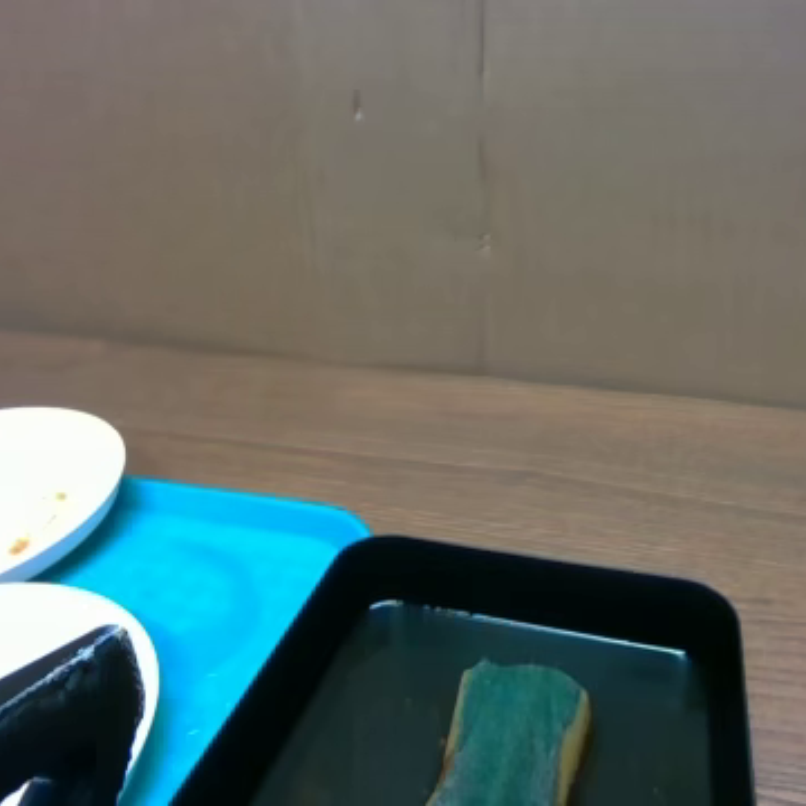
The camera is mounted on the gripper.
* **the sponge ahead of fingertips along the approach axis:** 5.5 inches
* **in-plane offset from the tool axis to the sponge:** 0.6 inches to the right, 6.2 inches down
